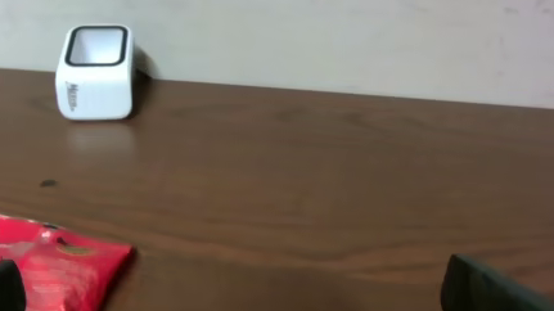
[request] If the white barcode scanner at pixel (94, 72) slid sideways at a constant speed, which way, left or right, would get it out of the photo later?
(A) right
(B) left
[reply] A
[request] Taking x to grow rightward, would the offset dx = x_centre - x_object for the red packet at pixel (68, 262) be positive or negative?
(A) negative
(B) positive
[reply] B
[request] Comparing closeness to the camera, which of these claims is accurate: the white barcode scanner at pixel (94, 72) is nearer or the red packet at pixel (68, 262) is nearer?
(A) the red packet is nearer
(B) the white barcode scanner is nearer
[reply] A
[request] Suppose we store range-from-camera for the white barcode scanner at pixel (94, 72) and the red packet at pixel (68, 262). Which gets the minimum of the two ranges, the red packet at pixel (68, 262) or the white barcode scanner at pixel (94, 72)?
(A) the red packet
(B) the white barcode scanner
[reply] A
